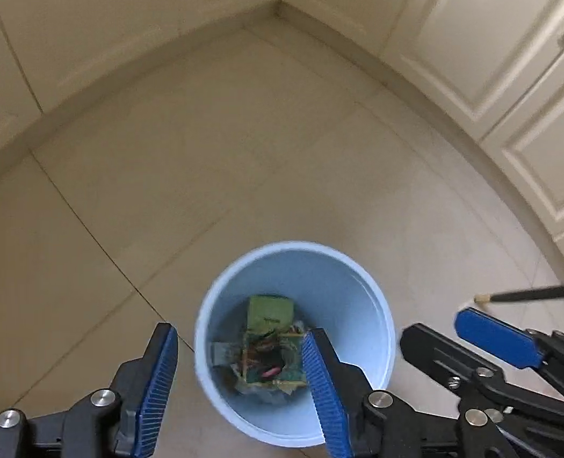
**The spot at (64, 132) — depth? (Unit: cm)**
That's 56.8 cm.

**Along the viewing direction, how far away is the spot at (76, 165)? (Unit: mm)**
I'd estimate 548 mm.

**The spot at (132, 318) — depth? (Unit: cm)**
Close to 47.5 cm.

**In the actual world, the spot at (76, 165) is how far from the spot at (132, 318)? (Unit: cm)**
approx 31.3 cm

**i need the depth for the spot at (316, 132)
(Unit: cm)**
70.1 cm, roughly.

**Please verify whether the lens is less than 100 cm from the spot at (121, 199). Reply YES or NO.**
YES.

